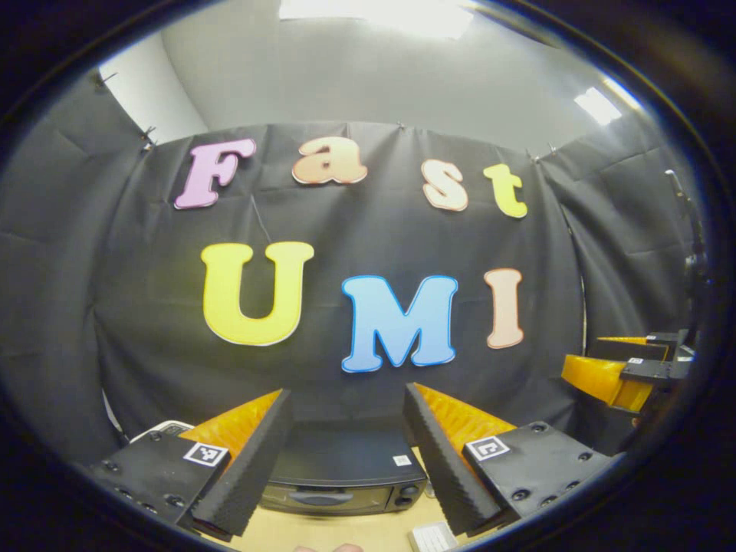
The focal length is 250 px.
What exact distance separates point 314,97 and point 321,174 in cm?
164.0

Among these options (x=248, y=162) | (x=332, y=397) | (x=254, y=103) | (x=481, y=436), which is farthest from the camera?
(x=254, y=103)

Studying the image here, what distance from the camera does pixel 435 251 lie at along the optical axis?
2.733 feet

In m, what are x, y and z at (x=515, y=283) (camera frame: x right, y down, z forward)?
(0.595, 0.029, 0.857)

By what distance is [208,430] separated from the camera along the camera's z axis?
7.2 centimetres

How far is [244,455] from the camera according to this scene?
6.0 cm

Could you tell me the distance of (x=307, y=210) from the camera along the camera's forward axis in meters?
0.781

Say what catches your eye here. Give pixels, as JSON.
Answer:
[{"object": "black box-shaped electric oven", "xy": [340, 475]}, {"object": "light wooden desk", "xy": [340, 533]}]

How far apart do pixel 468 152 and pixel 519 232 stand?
467 mm

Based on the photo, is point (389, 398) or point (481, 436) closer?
point (481, 436)

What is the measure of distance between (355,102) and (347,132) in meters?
1.340

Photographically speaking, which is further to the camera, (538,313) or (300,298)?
(538,313)

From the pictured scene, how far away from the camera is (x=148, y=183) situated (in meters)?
0.688

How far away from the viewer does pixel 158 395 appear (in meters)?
0.542

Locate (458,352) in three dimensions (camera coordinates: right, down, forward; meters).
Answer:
(0.323, 0.297, 0.777)

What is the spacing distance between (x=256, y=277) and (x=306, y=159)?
546 millimetres

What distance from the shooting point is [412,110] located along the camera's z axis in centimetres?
171.9

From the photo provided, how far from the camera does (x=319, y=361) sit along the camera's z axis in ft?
2.278
